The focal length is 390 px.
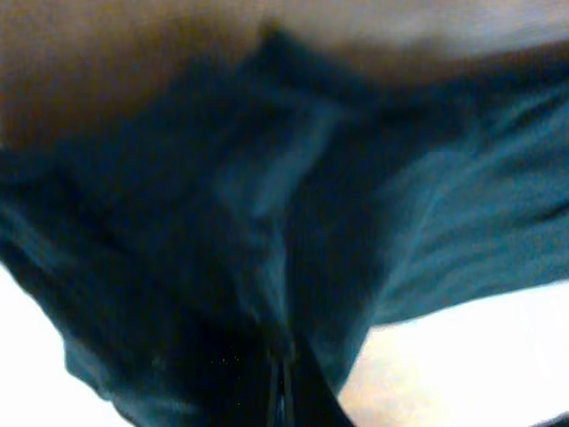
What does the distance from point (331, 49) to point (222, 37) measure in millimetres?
43

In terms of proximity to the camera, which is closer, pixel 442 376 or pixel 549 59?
pixel 549 59

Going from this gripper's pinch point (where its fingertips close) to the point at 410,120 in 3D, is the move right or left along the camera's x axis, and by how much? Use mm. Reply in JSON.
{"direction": "right", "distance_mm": 57}

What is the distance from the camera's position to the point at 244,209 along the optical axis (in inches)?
6.88

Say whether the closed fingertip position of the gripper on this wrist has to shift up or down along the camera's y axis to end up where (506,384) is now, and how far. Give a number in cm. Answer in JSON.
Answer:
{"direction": "down", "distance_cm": 11.5}

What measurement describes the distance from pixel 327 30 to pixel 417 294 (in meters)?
0.159

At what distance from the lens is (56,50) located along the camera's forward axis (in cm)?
13.2

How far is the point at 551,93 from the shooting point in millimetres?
177

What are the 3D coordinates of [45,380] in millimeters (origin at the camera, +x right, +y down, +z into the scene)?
(-130, 91, 208)

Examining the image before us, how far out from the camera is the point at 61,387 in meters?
0.214

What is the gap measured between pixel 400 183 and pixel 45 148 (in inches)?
5.91

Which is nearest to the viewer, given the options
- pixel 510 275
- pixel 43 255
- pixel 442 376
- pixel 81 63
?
pixel 81 63

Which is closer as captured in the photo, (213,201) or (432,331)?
(213,201)

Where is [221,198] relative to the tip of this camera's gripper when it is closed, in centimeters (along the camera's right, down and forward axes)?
(-2.8, -4.0, 7.6)

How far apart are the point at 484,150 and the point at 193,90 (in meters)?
0.137

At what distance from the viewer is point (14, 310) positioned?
0.597 ft

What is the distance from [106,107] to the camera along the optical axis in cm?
14.5

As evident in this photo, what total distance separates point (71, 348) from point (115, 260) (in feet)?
0.191

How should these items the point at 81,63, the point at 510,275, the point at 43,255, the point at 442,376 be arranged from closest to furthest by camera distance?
1. the point at 81,63
2. the point at 43,255
3. the point at 510,275
4. the point at 442,376

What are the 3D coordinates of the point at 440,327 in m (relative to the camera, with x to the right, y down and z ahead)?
(0.108, 0.080, 0.266)

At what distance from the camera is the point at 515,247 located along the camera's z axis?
0.758 feet

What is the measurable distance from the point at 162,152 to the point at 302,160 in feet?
0.195

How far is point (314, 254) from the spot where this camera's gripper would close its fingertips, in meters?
0.096

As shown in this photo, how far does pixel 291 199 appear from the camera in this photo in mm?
180

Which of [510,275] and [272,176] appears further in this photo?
[510,275]

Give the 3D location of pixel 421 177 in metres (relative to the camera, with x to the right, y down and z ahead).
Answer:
(0.065, -0.017, 0.181)

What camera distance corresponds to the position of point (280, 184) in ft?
0.571
